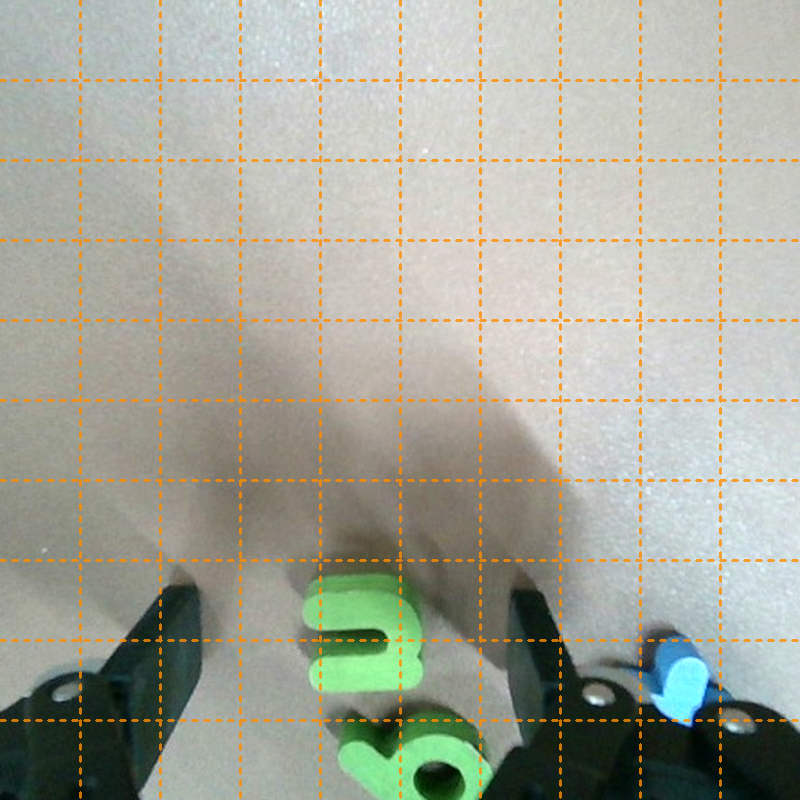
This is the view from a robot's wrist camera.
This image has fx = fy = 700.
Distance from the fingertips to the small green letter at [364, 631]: 15 mm.
